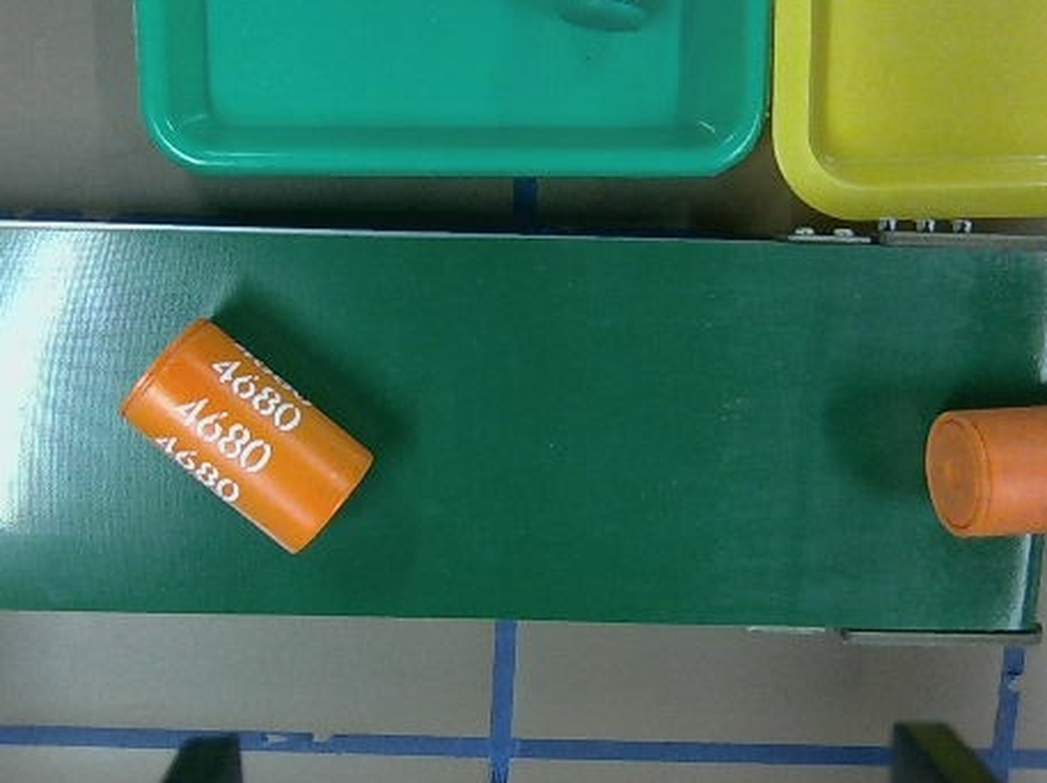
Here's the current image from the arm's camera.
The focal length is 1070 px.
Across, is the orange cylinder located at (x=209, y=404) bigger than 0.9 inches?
Yes
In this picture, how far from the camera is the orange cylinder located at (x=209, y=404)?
About 15.0 inches
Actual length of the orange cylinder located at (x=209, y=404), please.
About 3.3 inches
